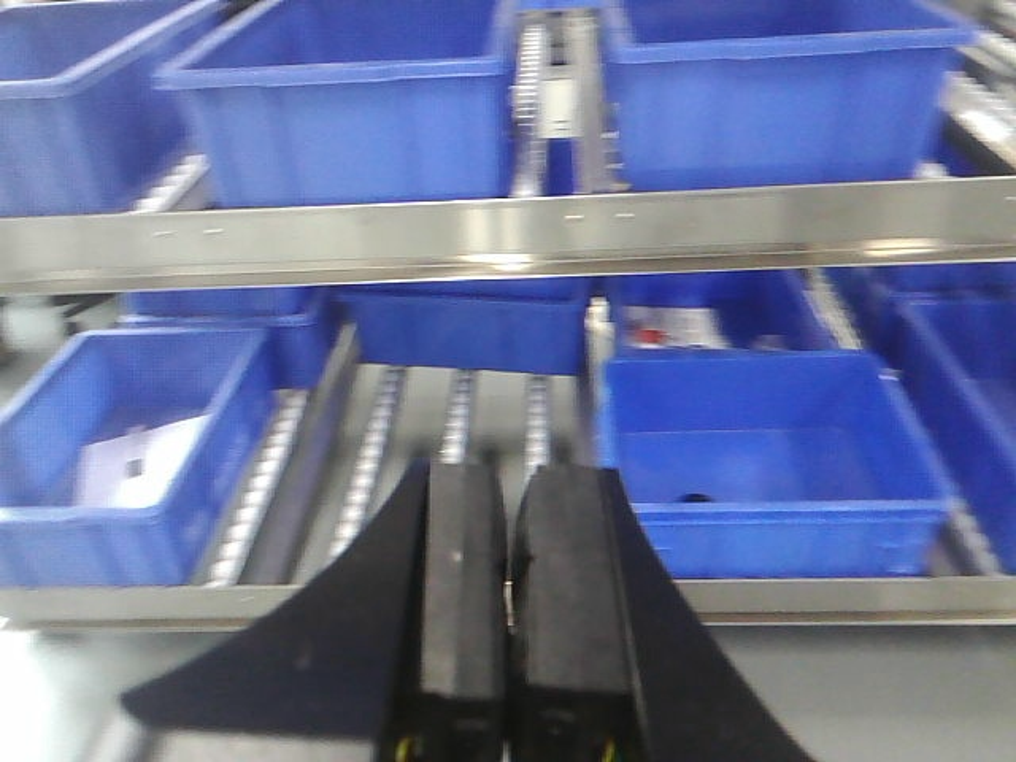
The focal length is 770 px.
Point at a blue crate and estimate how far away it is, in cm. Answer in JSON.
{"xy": [785, 464], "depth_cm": 136.4}
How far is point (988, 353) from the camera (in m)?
1.411
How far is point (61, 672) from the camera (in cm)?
131.8
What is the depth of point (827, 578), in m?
1.108
